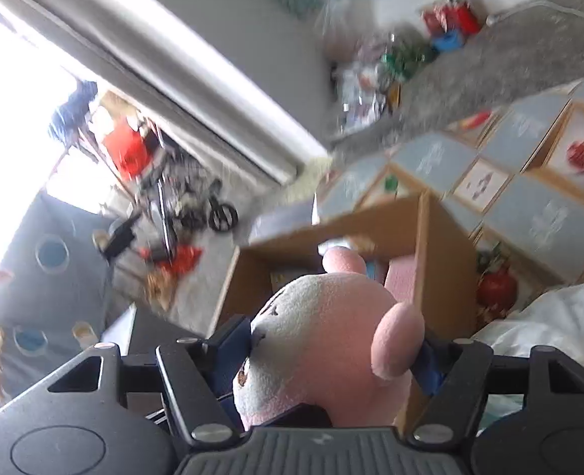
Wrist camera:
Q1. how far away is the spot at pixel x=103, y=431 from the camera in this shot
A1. Approximately 5.5 cm.

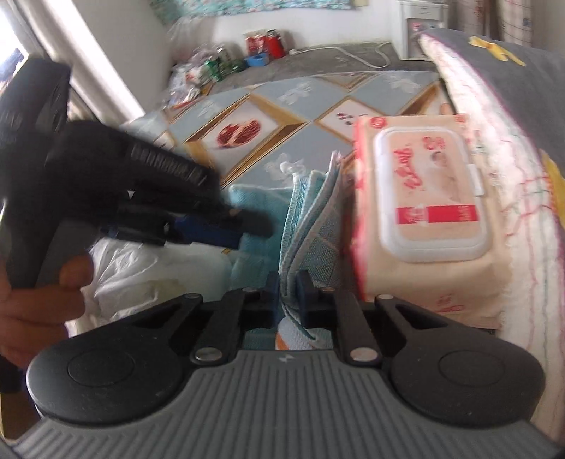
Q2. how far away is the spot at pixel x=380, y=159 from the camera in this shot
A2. Approximately 19.1 cm.

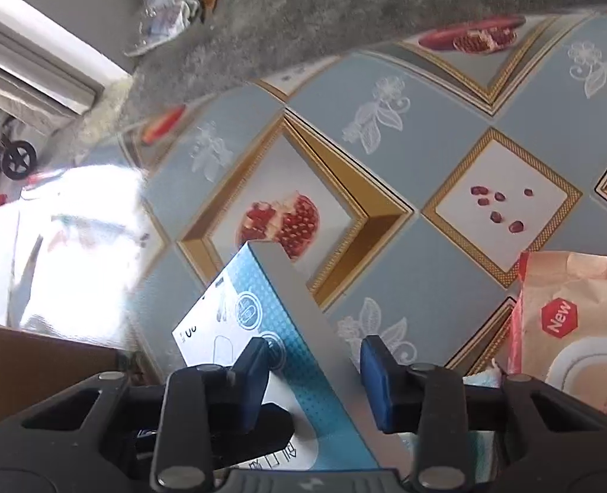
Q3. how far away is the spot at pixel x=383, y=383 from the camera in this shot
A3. Approximately 9.9 cm.

